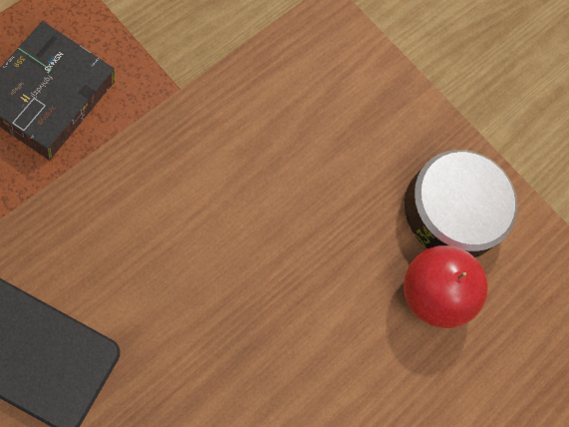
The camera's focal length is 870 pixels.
<question>What's farther from the viewpoint: the phone at 6,342 or the spot at 322,177?</question>
<answer>spot at 322,177</answer>
<question>In this picture, how far from the camera is the can at 460,203 in inches? Just the number.</question>
<answer>27.0</answer>
<question>Which one is more distant from the lens: the spot at 213,33 or the spot at 474,232?</question>
<answer>spot at 213,33</answer>
<question>Tell me the distance from the viewpoint to the box at 45,90. I need it in inches. Just the number.</question>
<answer>26.1</answer>
<question>From where this photo was taken, how far away is the spot at 430,229 in inches? Just the number.</question>
<answer>26.6</answer>
<question>Work out how far the spot at 39,284 is from the camera's viewpoint. I need it in inches. Just the number.</question>
<answer>25.1</answer>
<question>From where this photo was taken, how far away is the spot at 227,405 in inches? Just the number.</question>
<answer>25.1</answer>
